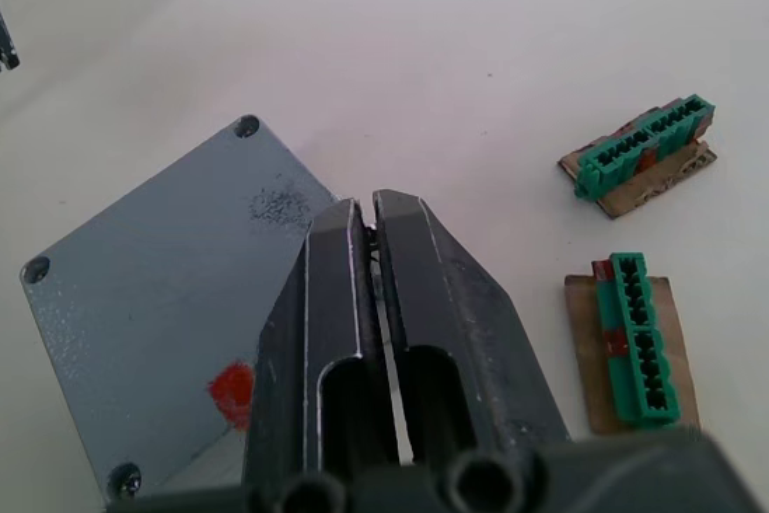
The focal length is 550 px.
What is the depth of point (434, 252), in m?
0.07
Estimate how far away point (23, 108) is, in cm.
25.9
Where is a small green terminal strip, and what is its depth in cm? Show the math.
Pixel: (646, 404)
Edge pixels: (606, 346), (659, 335)
Span in the image = sqrt((659 - 606)**2 + (346 - 335)**2) = 54 px
Physical span ~ 1.3 cm
Distance = focal length * physical span / span in the image = 550 * 1.3 / 54 = 13.2 cm
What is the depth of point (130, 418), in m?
0.11
